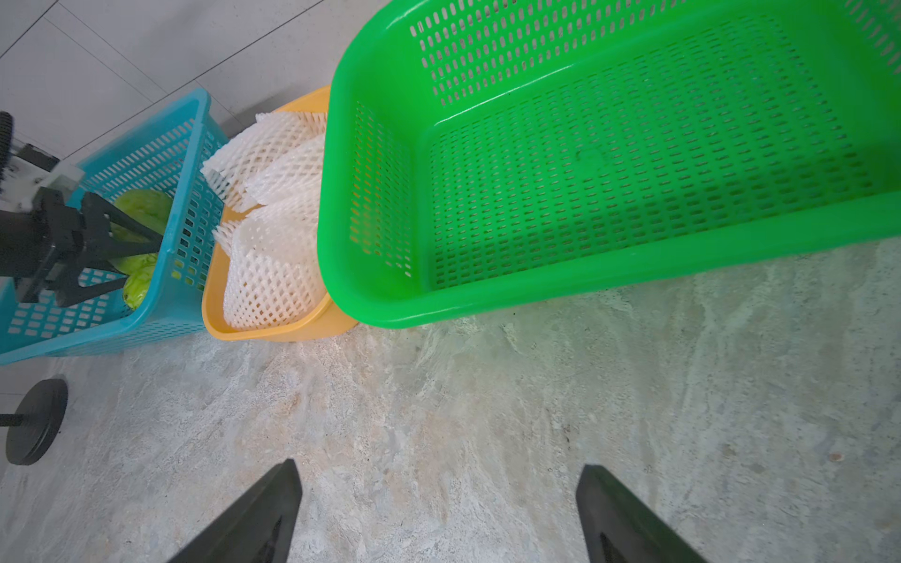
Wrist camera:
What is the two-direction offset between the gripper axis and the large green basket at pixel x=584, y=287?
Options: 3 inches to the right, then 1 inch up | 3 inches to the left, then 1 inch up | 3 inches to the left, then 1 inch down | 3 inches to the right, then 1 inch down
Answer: 3 inches to the right, then 1 inch up
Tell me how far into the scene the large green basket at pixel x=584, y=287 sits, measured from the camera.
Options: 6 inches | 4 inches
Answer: 6 inches
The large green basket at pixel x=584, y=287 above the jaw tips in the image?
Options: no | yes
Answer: yes
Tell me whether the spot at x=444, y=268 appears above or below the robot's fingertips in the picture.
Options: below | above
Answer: above
